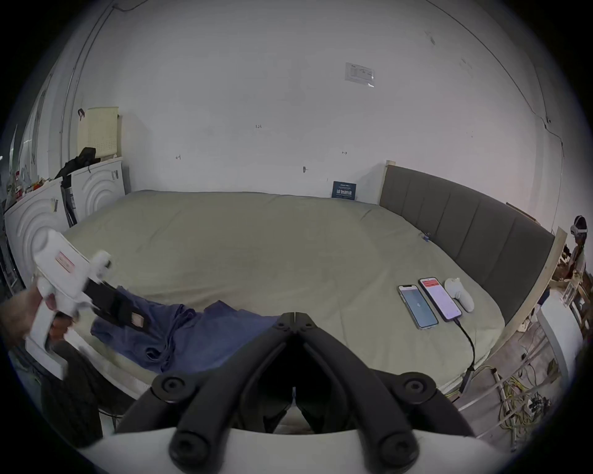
Estimate the camera's range to the spot at pixel <341, 87>. Round it.
Close to 35 inches.
Tell me: the spot at pixel <245, 308> or the spot at pixel <301, 267>, which is nearer the camera?
The spot at pixel <245, 308>.
What's the z-distance of the spot at pixel <390, 315> from the camera? Round it.
That's 13 inches.
What's farther from the viewpoint: the spot at pixel <393, 149> or the spot at pixel <149, 272>?
Looks like the spot at pixel <393, 149>.
Between the spot at pixel <341, 87> and the spot at pixel <149, 272>, how far is it? Round it.
approx 56 inches
Camera distance of the spot at pixel <423, 203>? Round it.
That's 27 inches.
